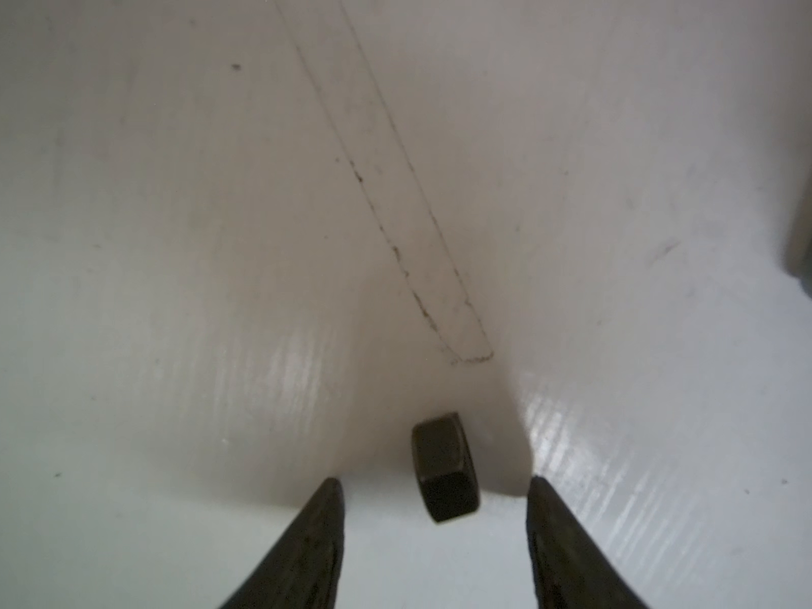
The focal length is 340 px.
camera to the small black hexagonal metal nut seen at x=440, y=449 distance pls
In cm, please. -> 8.0 cm or so.
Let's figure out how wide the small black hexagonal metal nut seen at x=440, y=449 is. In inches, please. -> Close to 0.5 in.
